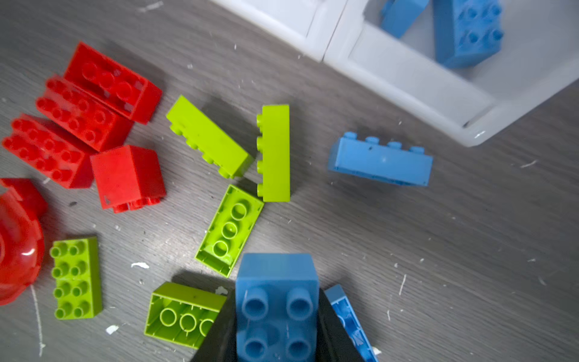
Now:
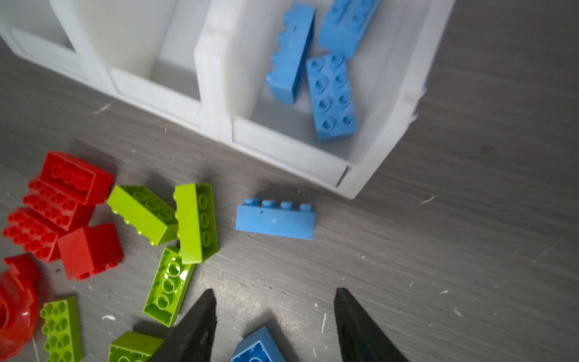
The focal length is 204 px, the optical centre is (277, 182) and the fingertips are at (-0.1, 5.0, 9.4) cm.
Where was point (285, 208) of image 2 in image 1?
[396, 148]
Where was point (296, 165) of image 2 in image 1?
[420, 96]
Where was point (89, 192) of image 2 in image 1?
[136, 104]
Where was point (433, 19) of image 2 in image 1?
out of view
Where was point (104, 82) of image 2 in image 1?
out of view
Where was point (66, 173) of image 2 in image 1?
[104, 76]
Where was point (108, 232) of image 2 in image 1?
[152, 160]
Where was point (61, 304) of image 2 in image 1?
[80, 243]
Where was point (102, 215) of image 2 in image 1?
[140, 139]
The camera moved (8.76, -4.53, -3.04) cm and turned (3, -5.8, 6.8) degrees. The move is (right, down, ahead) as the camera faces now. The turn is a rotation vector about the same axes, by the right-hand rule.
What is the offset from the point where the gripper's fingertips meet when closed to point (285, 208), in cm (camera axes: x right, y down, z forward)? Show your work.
In image 1: (396, 148)
Lens distortion: small
Corrected for the turn = (396, 148) rotated by (-3, 5.8, -6.8) degrees = (419, 141)
Shift in x = 419 - 285 = 134 px
Pixels from centre = 419 - 277 = 142 px
Depth = (focal length * move right - pixels from centre * move ahead) / shift = (204 * 8.76 - 142 * (-3.04)) / 134 = (1787.04 - (-431.68)) / 134 = 2218.72 / 134 = 16.6 cm
Right of the camera = (x - centre x) * depth / focal length = (285 - 277) * 16.6 / 204 = 0.7 cm
Down from the camera = (y - centre y) * depth / focal length = (208 - 182) * 16.6 / 204 = 2.1 cm
Offset = (right, down, depth) - fingertips = (0.7, 2.1, 16.6) - (-0.1, 5.0, 9.4) = (0.8, -2.9, 7.2) cm
Between the fingers? no
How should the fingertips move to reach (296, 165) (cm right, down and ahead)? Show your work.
In image 1: (420, 96)
Lens distortion: small
Corrected for the turn = (420, 96) rotated by (-3, 5.8, -6.8) degrees = (438, 84)
Shift in x = 438 - 296 = 142 px
Pixels from centre = 438 - 277 = 161 px
Depth = (focal length * move right - pixels from centre * move ahead) / shift = (204 * 8.76 - 161 * (-3.04)) / 142 = (1787.04 - (-489.44)) / 142 = 2276.48 / 142 = 16.0 cm
Right of the camera = (x - centre x) * depth / focal length = (296 - 277) * 16.0 / 204 = 1.5 cm
Down from the camera = (y - centre y) * depth / focal length = (165 - 182) * 16.0 / 204 = -1.3 cm
Offset = (right, down, depth) - fingertips = (1.5, -1.3, 16.0) - (-0.1, 5.0, 9.4) = (1.6, -6.3, 6.6) cm
Between the fingers? no
